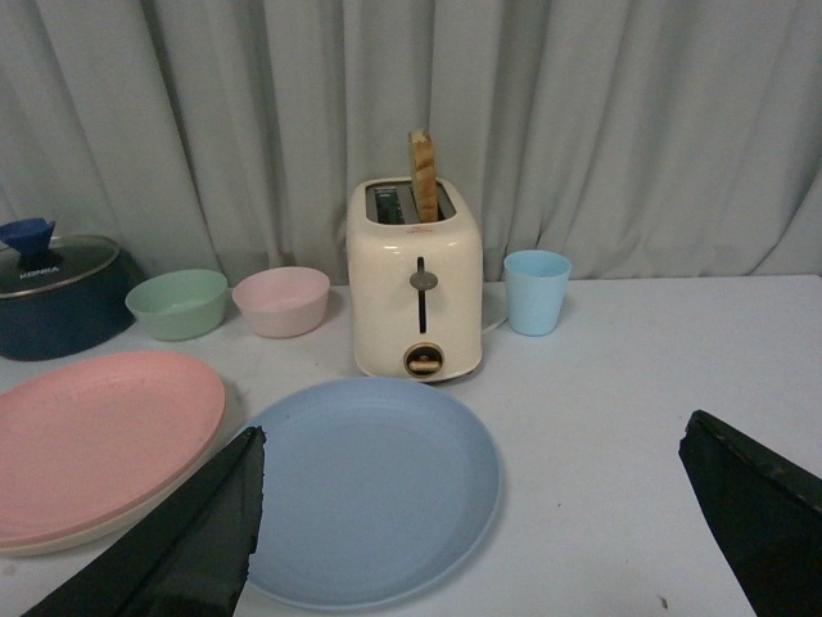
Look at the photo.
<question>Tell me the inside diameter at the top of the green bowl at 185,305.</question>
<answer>around 4.3 inches</answer>
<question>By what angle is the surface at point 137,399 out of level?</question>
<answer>around 1 deg</answer>
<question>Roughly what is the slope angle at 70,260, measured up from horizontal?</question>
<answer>around 4 deg</answer>
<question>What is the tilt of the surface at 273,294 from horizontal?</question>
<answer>around 59 deg</answer>
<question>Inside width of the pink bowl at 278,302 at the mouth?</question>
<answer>around 4.2 inches</answer>
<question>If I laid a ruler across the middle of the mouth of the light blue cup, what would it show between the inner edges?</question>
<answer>around 3.2 inches</answer>
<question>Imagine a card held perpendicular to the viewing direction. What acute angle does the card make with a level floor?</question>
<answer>around 60 deg</answer>
